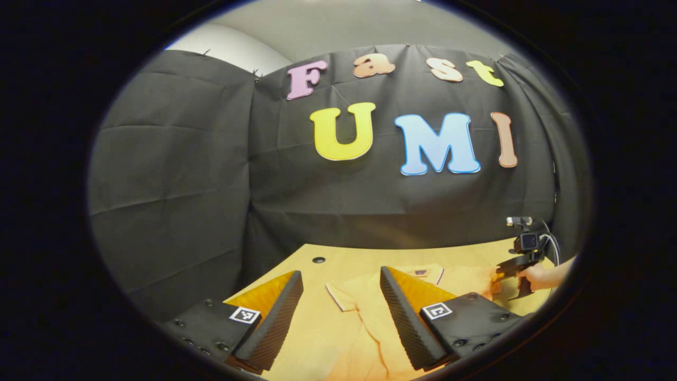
- How far is point (471, 126) from me, looking through this camera?
- Roughly 56.9cm.
- How far is it from point (416, 260) over to point (226, 272)?
- Roughly 101.8cm.
- What depth does the camera see point (389, 236) at?
- Roughly 74.8cm.
- Depth reading at point (226, 272)?
- Roughly 74.0cm.
- Can you tell how far point (232, 225) is from the camera?
- Roughly 86.7cm.
- In this image, is point (320, 247) over 40cm away from the camera? True or false?
- True.
- From the camera, how far is point (239, 139)?
- Roughly 95.9cm.
- Not the pixel distance, the real one: how far is point (471, 126) from point (389, 236)?
- Roughly 74.9cm.
